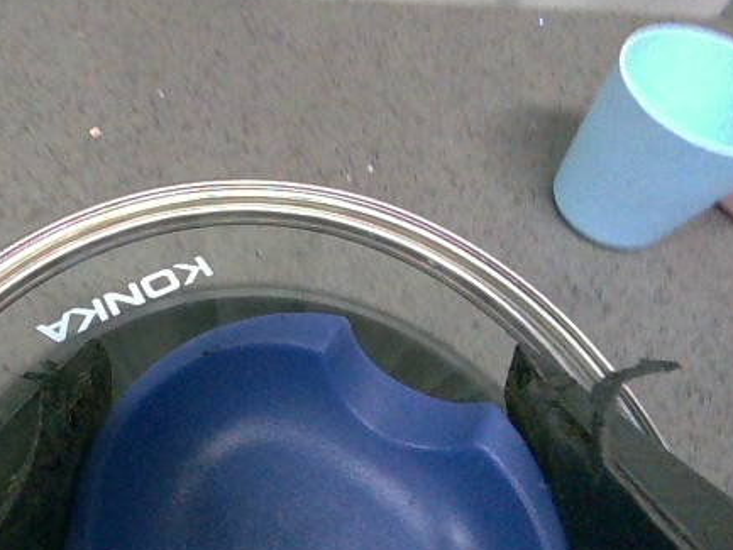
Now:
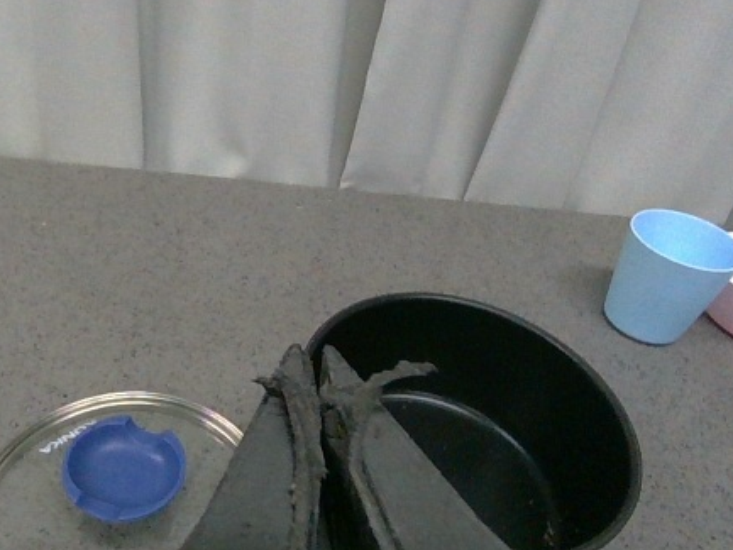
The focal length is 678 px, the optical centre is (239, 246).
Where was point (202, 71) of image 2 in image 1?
out of view
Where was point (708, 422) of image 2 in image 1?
[700, 390]
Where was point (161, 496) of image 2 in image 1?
out of view
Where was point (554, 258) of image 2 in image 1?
[480, 96]
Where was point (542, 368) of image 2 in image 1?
hidden
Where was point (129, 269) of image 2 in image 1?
out of view
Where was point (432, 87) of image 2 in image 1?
out of view
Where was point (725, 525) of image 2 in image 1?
out of view
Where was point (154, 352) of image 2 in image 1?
out of view
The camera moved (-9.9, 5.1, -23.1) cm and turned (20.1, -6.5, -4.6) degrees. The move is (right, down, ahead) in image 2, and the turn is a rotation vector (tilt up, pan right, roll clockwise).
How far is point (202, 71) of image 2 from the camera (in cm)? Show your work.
Match in image 1: out of view, so can't triangulate
Depth by eye: about 62.0 cm
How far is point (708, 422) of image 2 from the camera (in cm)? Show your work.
Match in image 1: (700, 390)
Lens distortion: small
Corrected for the turn = (700, 390) rotated by (-20.1, 6.5, 4.6) degrees = (894, 758)
Disparity in y = 758 - 422 = 336 px
Pixels from centre = 758 - 246 = 512 px
Depth = (focal length * move down - pixels from centre * move ahead) / disparity = (678 * 5.1 - 512 * (-23.1)) / 336 = (3457.8 - (-11827.2)) / 336 = 15285 / 336 = 45.5 cm
